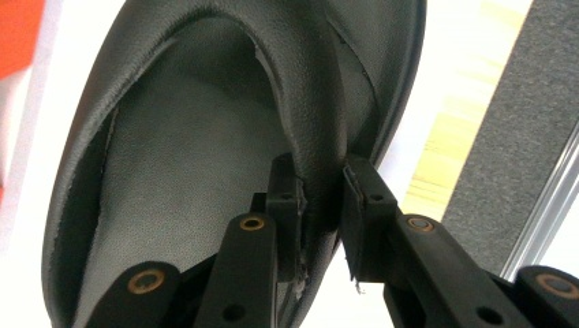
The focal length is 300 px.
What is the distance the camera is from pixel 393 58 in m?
0.14

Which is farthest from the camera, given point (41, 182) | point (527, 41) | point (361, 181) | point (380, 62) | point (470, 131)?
point (527, 41)

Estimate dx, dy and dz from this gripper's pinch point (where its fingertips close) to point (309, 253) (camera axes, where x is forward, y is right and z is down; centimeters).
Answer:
(-1.6, -0.2, 2.3)

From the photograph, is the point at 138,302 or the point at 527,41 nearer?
the point at 138,302

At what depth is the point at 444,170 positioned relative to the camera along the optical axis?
20.5 cm

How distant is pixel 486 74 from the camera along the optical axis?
0.20 metres

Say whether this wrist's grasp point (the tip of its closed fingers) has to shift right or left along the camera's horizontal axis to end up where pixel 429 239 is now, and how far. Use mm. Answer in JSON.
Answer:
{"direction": "right", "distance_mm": 22}

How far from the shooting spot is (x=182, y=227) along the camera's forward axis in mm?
161

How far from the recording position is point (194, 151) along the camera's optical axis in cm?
15.0

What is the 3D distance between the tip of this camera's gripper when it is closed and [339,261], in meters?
0.10

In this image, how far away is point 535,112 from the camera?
821mm

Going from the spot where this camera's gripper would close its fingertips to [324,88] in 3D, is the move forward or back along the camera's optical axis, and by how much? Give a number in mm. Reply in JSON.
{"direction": "back", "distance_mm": 24}

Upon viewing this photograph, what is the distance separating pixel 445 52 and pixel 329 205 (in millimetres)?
139

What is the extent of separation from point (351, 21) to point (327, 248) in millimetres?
111

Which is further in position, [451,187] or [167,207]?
[451,187]

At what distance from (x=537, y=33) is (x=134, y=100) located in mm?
1023

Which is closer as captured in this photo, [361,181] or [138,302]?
[138,302]

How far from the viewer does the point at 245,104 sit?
0.475 feet

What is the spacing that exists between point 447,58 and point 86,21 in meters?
0.21

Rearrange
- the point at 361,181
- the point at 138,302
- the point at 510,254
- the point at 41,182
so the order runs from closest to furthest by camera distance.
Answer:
the point at 138,302 → the point at 361,181 → the point at 41,182 → the point at 510,254

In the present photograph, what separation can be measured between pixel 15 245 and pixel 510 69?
103.1 cm

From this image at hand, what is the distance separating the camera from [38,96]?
0.17 metres

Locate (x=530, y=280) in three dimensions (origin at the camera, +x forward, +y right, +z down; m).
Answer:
(0.055, 0.045, 0.022)

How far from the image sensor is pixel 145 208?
0.16 meters

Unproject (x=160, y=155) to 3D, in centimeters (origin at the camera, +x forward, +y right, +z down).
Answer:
(14.9, -6.5, -0.4)

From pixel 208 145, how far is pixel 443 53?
0.15m

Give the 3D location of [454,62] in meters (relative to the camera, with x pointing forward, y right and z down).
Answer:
(0.177, 0.099, -0.061)
